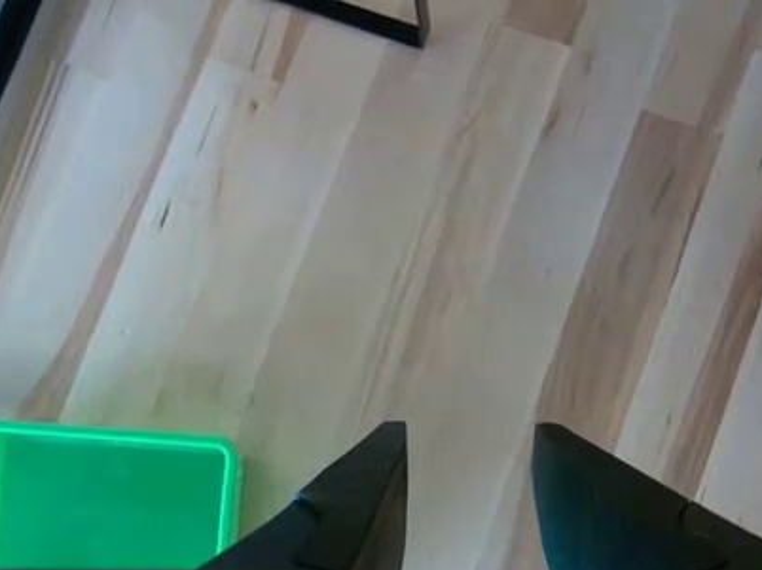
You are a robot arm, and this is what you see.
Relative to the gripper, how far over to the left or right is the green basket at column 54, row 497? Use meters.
left 0.198 meters
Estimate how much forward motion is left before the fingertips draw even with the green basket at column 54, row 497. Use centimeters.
roughly 16.6 centimeters
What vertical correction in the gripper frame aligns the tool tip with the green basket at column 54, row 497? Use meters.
down 0.121 meters
